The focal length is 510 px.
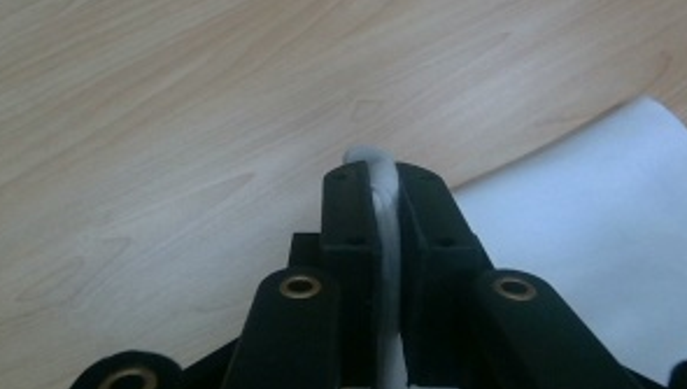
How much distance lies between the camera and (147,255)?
259mm

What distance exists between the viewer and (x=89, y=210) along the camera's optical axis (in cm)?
26.7

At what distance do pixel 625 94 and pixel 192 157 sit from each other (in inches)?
9.85

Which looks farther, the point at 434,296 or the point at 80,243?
the point at 80,243

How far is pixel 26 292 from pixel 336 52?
0.212 m

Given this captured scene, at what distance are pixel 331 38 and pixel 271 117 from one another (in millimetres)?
64

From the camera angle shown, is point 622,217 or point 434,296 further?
point 622,217

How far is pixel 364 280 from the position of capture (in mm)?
80

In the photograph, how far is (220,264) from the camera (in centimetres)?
25.9

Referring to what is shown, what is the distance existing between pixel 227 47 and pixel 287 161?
8.5cm

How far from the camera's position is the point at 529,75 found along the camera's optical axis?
0.972 ft

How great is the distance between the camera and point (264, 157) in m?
0.278

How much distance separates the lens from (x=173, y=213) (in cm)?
26.7

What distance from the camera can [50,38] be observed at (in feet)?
0.991

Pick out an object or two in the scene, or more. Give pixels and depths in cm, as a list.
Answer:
- cloth (627,234): 26.2 cm

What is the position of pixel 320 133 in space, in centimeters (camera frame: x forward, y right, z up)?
(28.2, -1.3, 3.4)

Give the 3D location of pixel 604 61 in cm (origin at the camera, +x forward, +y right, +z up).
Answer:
(30.0, 15.5, 7.9)

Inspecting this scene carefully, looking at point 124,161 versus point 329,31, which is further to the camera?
point 329,31
